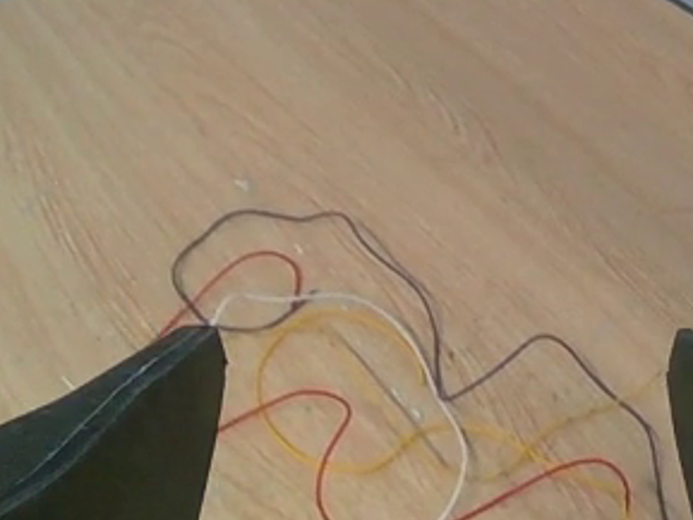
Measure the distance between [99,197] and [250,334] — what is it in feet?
0.482

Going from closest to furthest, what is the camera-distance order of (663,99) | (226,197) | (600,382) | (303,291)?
(600,382) → (303,291) → (226,197) → (663,99)

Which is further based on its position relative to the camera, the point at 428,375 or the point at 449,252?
the point at 449,252

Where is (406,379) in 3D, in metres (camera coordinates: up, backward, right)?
(-0.063, -0.499, 0.032)

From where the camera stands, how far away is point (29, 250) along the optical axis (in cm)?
57.1

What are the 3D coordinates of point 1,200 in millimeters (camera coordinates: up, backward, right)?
(37, -600, -207)

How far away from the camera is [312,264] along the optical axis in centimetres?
55.6

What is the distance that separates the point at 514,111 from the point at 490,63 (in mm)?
57

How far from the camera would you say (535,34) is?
70.8 centimetres

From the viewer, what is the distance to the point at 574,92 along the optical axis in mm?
661

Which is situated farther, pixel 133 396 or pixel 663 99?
pixel 663 99

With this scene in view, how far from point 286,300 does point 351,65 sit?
0.223m

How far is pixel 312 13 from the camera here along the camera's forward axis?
28.85 inches

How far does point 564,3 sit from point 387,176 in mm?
249

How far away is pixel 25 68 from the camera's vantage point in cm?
69.2

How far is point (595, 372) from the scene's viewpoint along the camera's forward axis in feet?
1.625

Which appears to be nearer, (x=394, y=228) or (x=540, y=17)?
(x=394, y=228)

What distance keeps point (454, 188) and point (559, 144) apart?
0.280 feet

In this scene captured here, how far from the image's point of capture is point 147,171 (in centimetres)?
61.3

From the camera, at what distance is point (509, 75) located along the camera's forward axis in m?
0.676

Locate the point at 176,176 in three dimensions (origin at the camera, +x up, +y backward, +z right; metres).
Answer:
(0.053, -0.611, -0.105)

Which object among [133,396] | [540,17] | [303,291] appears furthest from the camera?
[540,17]

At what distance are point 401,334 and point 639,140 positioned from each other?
232 millimetres
